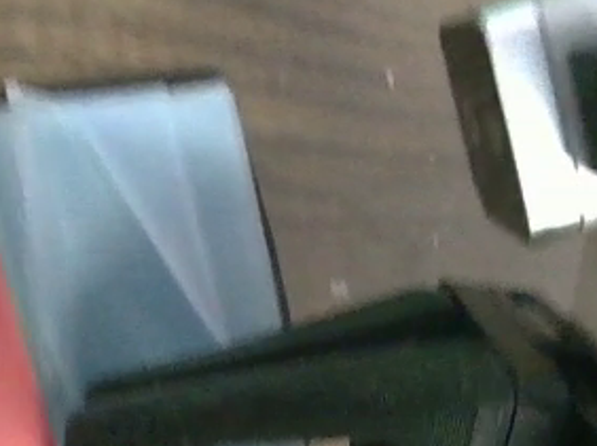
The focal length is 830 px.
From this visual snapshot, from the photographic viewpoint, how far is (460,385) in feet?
0.433

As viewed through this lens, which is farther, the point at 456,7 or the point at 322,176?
the point at 456,7

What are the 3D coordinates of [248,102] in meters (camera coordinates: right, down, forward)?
(-0.014, -0.032, 0.228)

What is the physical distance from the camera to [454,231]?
30.8 cm

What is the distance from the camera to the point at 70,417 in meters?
0.154

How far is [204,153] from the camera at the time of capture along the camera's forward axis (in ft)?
0.646

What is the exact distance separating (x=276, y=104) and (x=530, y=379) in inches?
5.01

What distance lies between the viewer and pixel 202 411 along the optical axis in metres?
0.146

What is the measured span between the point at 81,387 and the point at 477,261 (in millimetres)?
193

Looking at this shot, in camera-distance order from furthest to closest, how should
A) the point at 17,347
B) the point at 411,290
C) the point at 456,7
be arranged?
the point at 456,7 > the point at 411,290 > the point at 17,347

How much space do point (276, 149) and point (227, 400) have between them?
0.104 meters

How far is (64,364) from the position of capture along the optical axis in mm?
161

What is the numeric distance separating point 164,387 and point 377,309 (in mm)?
49

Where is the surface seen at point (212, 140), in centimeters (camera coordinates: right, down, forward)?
(-2.0, -1.9, 19.9)

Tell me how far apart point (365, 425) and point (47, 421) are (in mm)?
62

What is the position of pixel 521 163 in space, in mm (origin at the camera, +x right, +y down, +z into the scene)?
(37, -10, 140)

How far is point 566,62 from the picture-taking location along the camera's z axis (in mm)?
136

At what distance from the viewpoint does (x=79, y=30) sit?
0.187 meters

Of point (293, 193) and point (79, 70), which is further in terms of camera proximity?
point (293, 193)

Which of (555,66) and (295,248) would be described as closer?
(555,66)

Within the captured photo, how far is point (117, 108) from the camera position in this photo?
18.0cm

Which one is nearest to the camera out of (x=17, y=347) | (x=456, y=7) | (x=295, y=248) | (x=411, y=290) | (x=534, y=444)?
(x=534, y=444)

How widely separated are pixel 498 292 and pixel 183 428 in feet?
0.259
